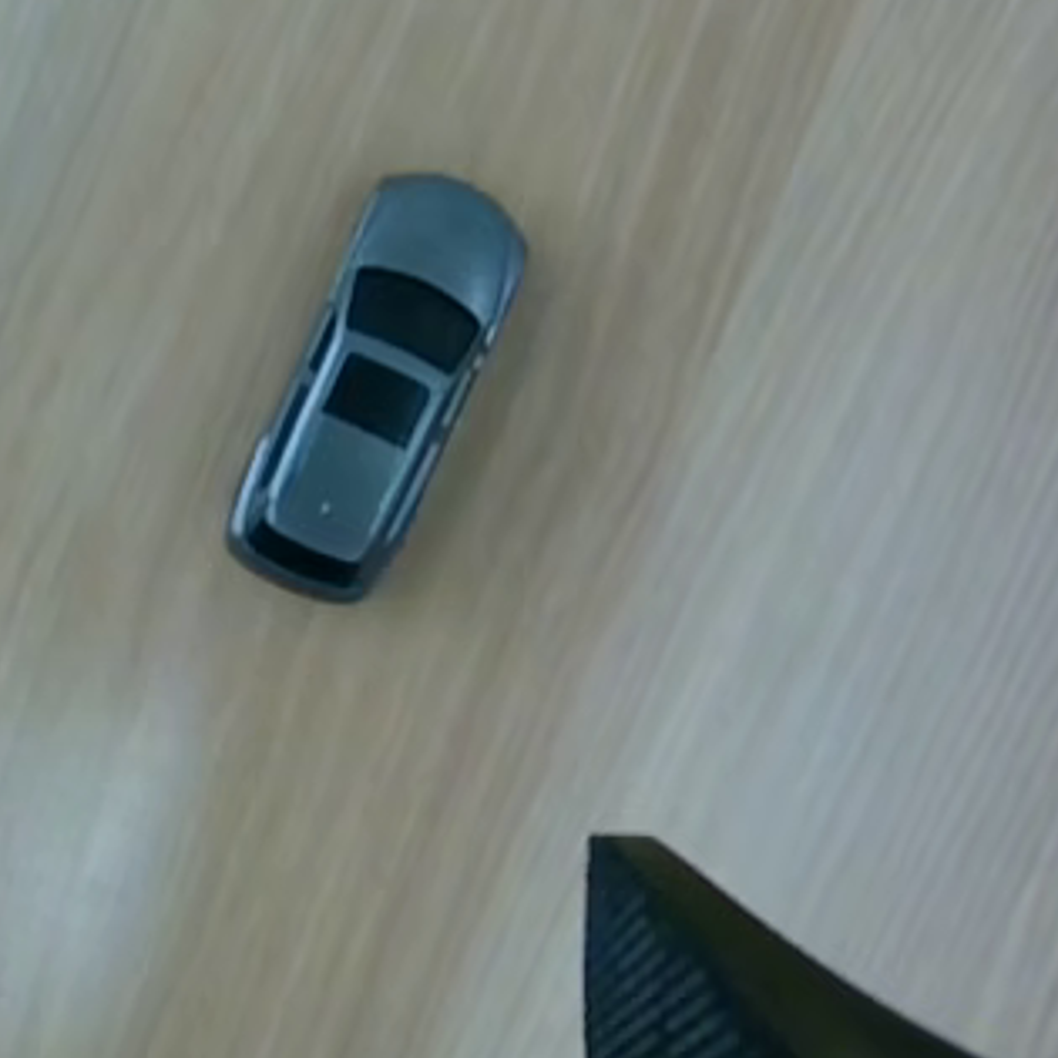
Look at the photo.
Does the car measure wider than 4.8 centimeters across? Write 1 for yes and 0 for no.
0
How far is the car from me, looking through this camera?
20.2 centimeters.
